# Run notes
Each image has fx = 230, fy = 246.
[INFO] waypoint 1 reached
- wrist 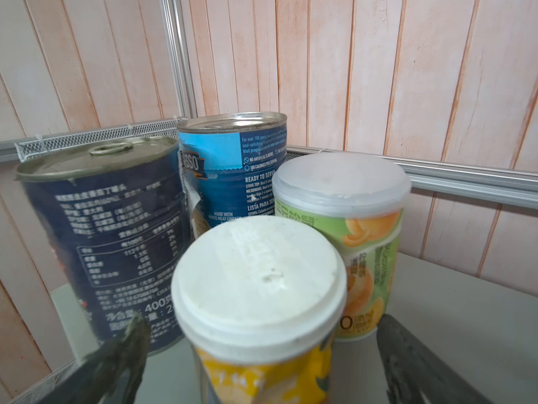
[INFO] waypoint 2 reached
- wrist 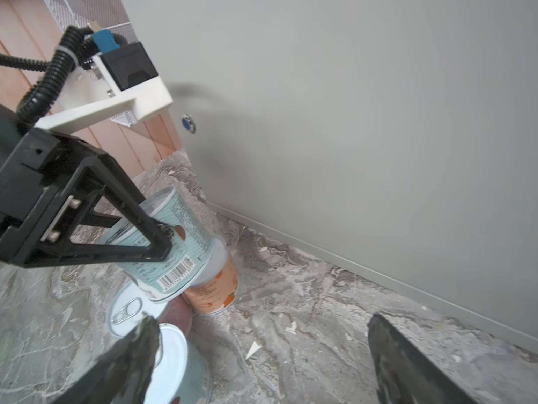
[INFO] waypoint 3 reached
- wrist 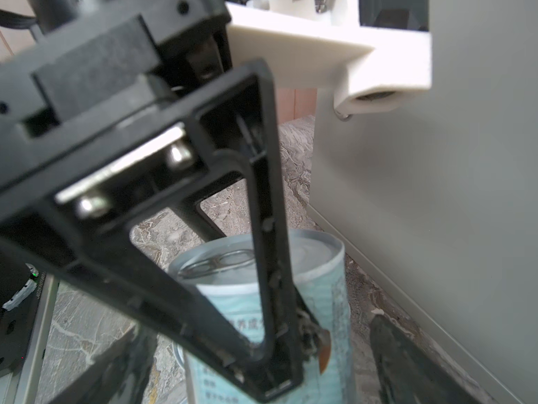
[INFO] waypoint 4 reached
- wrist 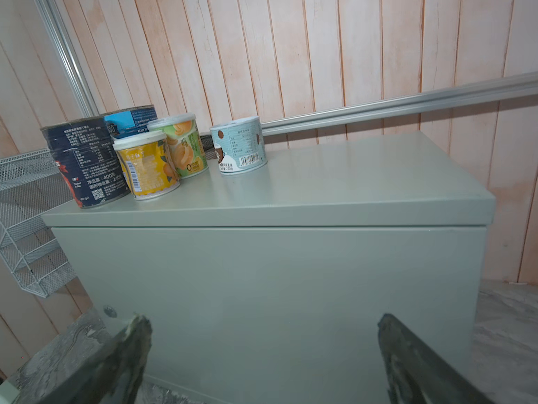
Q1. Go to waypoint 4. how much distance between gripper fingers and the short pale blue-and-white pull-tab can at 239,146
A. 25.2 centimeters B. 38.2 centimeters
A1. A

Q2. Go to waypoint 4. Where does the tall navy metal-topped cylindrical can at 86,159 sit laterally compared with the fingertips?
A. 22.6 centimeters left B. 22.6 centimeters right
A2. A

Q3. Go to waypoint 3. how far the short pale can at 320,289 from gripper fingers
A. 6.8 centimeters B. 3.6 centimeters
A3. B

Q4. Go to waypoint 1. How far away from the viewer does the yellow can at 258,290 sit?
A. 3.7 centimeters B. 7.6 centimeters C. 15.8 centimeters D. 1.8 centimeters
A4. B

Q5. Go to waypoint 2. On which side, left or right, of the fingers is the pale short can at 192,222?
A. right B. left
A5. B

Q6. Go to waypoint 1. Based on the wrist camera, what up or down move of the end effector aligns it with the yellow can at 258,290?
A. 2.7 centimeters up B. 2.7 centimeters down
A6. A

